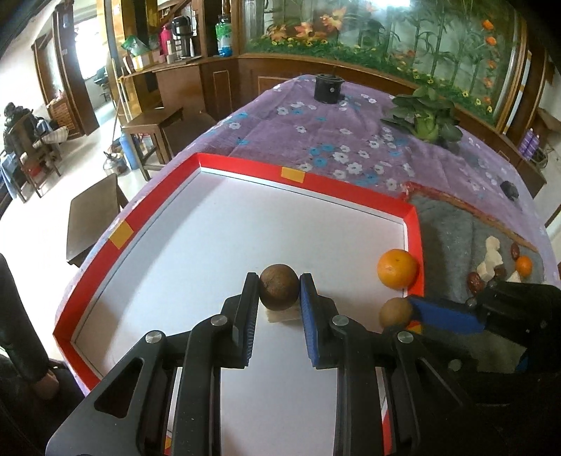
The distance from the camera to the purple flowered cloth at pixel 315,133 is 12.8 inches.
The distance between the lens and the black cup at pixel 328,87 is 15.3 inches.
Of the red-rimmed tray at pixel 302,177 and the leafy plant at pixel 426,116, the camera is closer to the red-rimmed tray.
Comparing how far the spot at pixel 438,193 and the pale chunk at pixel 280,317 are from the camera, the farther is the spot at pixel 438,193.
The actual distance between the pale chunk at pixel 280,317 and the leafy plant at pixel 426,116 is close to 17.3 inches.
